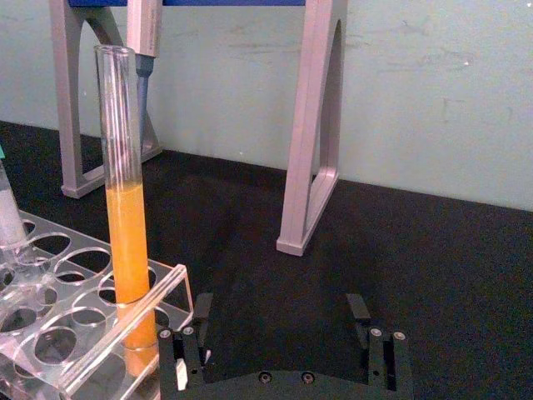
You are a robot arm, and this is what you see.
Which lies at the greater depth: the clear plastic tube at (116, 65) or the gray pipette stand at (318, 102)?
gray pipette stand
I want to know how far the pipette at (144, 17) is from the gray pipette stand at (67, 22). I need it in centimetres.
12.1
